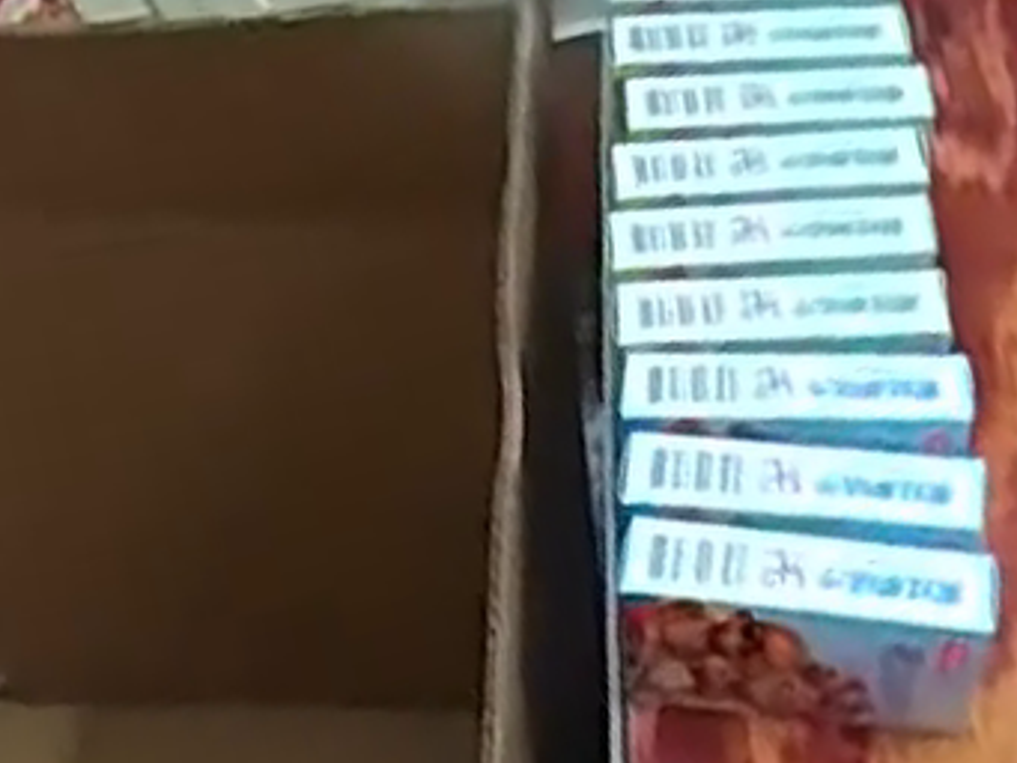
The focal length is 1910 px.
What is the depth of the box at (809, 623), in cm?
49.2
